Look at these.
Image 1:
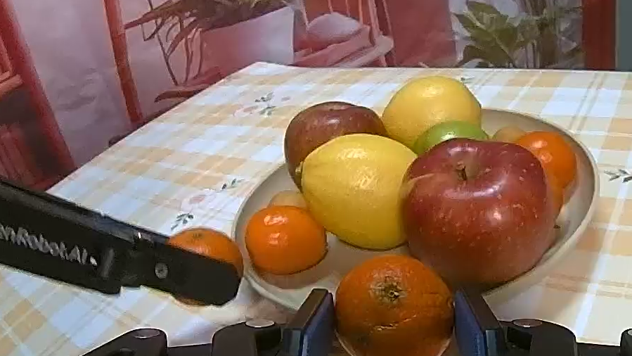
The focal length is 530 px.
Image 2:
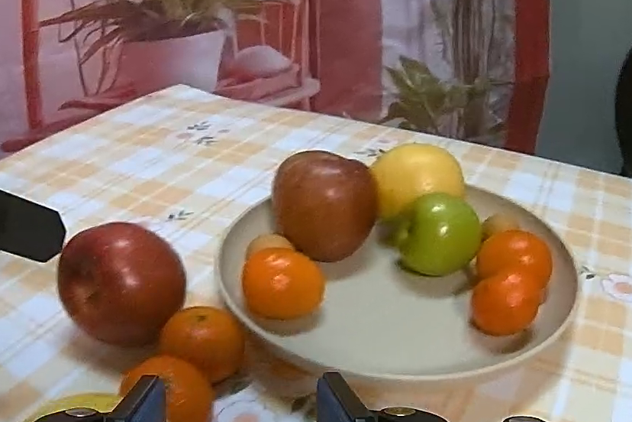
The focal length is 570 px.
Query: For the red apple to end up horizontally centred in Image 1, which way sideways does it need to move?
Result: left
